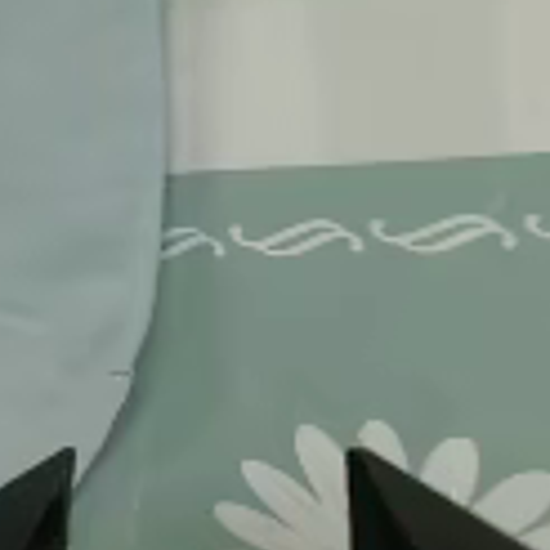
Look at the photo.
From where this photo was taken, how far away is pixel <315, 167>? About 25.1 cm.
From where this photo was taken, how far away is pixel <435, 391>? About 27.1 cm.
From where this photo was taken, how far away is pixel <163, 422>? About 30.4 cm.
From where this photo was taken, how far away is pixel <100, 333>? About 29.7 cm.
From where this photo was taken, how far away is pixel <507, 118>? About 23.1 cm.
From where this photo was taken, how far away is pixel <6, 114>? About 27.0 cm.
